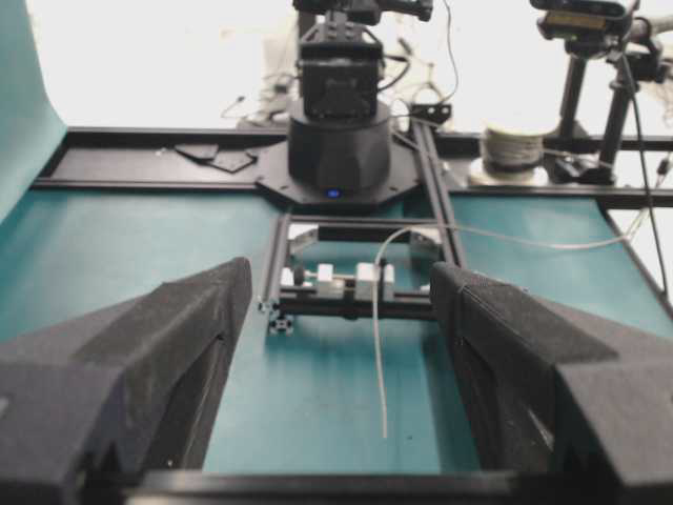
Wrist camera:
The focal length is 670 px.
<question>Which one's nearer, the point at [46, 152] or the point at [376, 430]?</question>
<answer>the point at [376, 430]</answer>
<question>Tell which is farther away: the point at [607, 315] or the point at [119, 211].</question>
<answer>the point at [119, 211]</answer>
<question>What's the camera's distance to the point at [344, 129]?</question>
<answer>about 74.9 centimeters</answer>
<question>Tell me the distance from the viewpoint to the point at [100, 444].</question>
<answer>about 8.7 centimeters</answer>
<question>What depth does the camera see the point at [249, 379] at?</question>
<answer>about 53.8 centimeters</answer>
